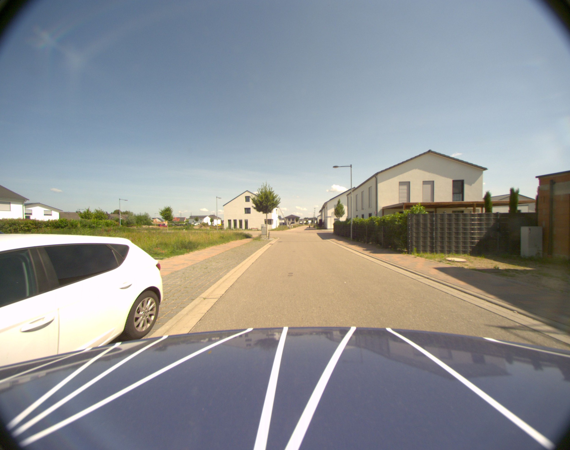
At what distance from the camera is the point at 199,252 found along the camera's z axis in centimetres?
1210

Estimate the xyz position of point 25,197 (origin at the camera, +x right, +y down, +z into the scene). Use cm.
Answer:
(-4269, -488, 3281)

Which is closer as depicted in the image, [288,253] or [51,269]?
[51,269]

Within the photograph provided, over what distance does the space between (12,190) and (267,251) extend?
162ft

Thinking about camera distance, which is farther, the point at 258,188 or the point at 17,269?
the point at 258,188

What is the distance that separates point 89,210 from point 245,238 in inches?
1844

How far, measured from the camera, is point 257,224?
48031mm

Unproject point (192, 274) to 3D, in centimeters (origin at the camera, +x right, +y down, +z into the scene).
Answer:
(-321, 163, 686)

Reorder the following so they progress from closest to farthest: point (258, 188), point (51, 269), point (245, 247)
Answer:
point (51, 269) < point (245, 247) < point (258, 188)

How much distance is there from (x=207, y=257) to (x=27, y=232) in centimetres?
3042

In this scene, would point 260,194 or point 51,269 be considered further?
point 260,194

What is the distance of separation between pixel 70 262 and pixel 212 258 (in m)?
8.28

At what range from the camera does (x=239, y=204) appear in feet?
159

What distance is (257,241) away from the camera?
65.1 feet

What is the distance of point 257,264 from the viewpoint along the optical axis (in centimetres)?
881

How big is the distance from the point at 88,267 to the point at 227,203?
48509 millimetres

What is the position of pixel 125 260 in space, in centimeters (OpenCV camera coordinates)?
(-223, 46, 277)

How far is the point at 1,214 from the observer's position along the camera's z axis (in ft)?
99.0

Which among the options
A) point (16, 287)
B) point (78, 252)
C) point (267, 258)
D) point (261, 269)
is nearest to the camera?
point (16, 287)

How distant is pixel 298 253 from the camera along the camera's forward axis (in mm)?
11649

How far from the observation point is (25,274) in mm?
1670

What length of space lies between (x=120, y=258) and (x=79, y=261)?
0.58m

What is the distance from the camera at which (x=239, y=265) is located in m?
8.44
